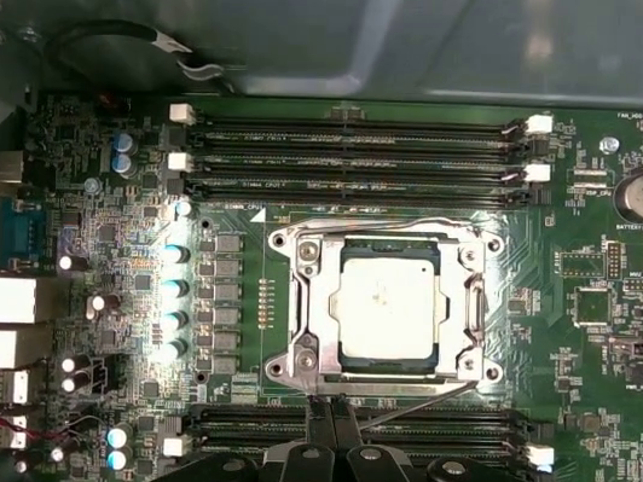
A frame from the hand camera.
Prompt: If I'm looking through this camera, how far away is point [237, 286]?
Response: 20.3 cm.

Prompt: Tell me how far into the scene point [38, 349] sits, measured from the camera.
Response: 19.1 cm.

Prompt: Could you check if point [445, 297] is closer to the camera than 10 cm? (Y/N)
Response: N.

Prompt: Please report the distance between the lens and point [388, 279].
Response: 20.5 cm.

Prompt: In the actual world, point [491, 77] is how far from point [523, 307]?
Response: 10.0 cm.

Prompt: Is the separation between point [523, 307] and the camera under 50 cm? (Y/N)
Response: Y.

